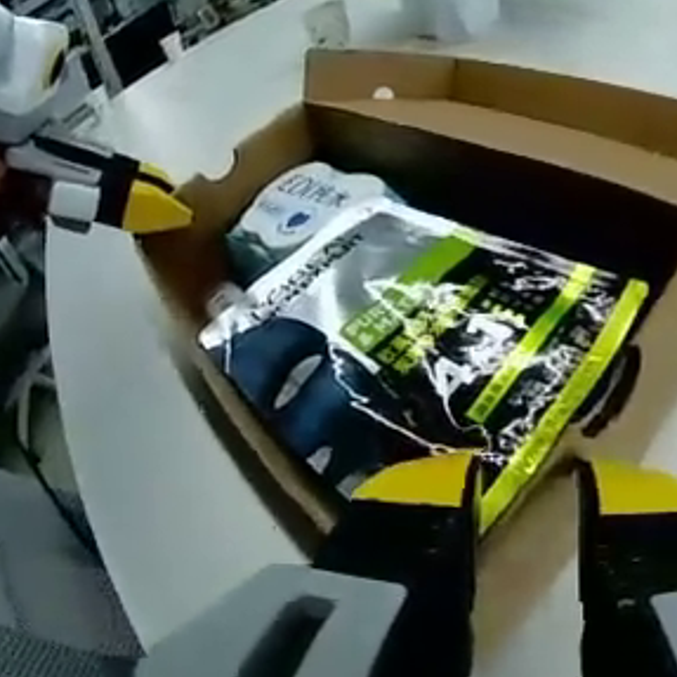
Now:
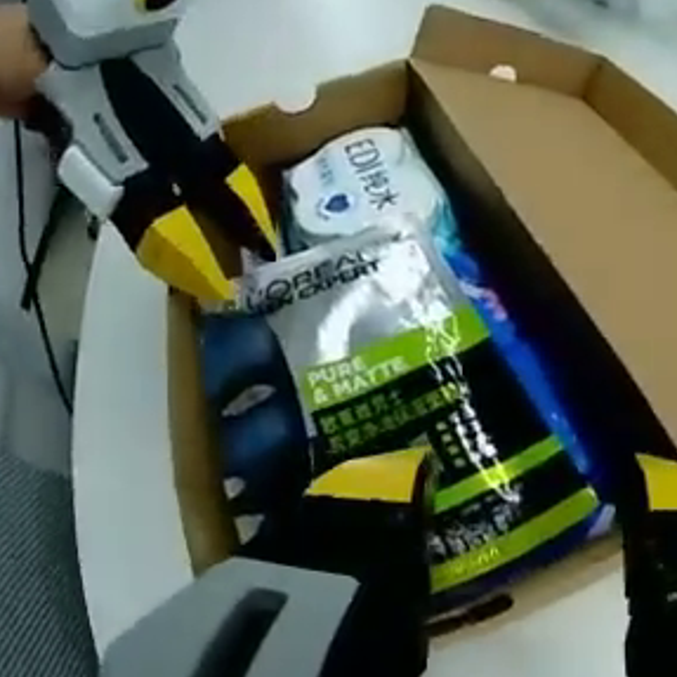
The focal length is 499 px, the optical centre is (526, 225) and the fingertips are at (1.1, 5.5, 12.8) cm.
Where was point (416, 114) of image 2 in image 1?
[327, 143]
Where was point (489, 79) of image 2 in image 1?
[374, 100]
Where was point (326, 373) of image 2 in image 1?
[362, 320]
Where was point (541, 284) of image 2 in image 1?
[491, 203]
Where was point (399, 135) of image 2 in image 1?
[320, 164]
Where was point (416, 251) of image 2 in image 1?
[387, 214]
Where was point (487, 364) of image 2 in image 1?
[492, 257]
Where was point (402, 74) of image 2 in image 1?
[303, 114]
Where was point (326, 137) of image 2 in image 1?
[257, 189]
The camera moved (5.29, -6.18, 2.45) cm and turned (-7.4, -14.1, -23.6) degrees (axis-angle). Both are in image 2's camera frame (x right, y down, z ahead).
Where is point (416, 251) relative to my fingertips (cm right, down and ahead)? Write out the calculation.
In image 1: (387, 214)
Lens distortion: small
Without the rotation = (387, 214) rotated by (7.4, 14.1, 23.6) degrees = (537, 123)
Shift in y = 123 - 251 = -128 px
Pixels from centre = 123 - 225 = -102 px
Depth = (focal length * move down - pixels from centre * move ahead) / shift = (499 * (-6.18) - (-102) * 2.45) / (-128) = (-3083.82 - (-249.9)) / (-128) = -2833.92 / (-128) = 22.1 cm
Right of the camera = (x - centre x) * depth / focal length = (416 - 526) * 22.1 / 499 = -4.9 cm
Down from the camera = (y - centre y) * depth / focal length = (251 - 225) * 22.1 / 499 = 1.2 cm
From the fingertips = (right, down, depth) - fingertips = (-4.9, 1.2, 22.1) - (1.1, 5.5, 12.8) = (-6.0, -4.3, 9.3) cm
Is that point where the fingertips would close? no
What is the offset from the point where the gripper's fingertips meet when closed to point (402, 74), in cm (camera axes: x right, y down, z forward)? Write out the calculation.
In image 1: (303, 114)
Lens distortion: too large to triangulate
Depth by eye: about 30.4 cm
Right of the camera: about -8.0 cm
Down from the camera: about -9.7 cm
From the fingertips = (right, down, depth) - fingertips = (-8.0, -9.7, 30.4) - (1.1, 5.5, 12.8) = (-9.1, -15.2, 17.6) cm
Is that point where the fingertips would close? no
